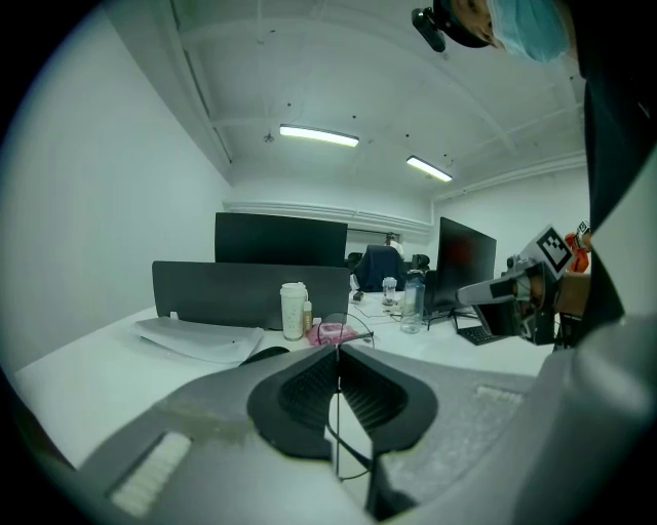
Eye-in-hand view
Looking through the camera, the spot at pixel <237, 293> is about 50 cm away.
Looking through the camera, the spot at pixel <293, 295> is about 46 cm away.
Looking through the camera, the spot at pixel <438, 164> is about 269 cm away.
